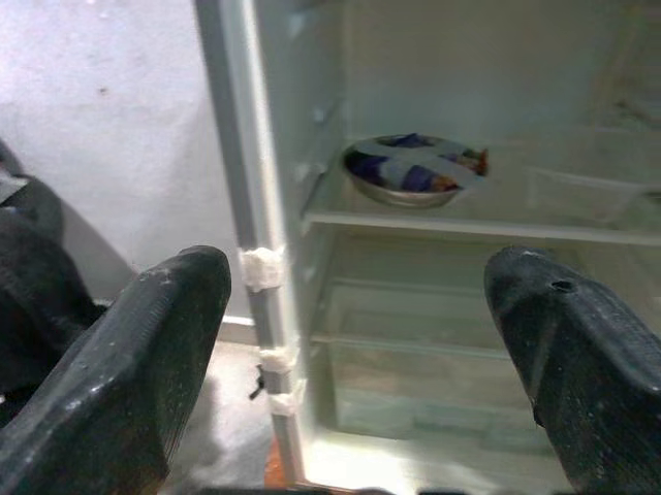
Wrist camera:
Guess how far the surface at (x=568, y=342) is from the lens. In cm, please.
The depth is 7.0 cm.

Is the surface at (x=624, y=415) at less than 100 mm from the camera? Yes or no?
Yes.

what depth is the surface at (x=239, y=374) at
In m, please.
The depth is 1.014 m.

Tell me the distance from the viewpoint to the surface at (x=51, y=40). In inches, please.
The camera is 28.6 in from the surface at (x=51, y=40).

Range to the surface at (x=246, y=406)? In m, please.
The surface at (x=246, y=406) sits about 0.948 m away.

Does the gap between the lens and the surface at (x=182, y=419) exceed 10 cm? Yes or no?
No.

